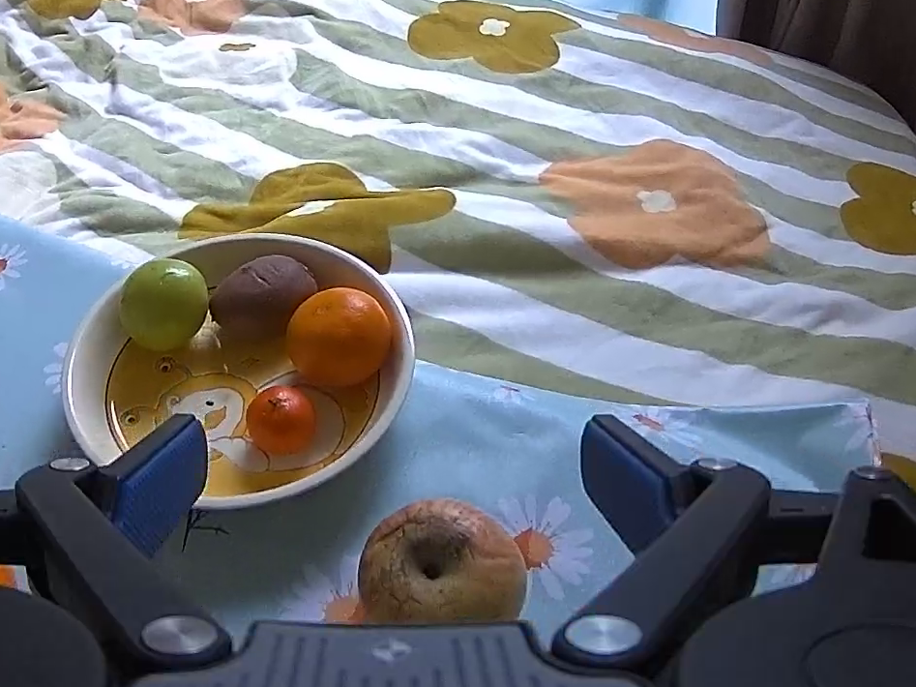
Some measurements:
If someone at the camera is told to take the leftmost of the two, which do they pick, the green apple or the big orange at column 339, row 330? The green apple.
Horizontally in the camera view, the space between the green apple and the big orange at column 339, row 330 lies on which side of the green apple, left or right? Right.
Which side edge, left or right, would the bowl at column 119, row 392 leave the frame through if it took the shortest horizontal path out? Left.
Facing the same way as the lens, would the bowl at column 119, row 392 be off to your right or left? Left.
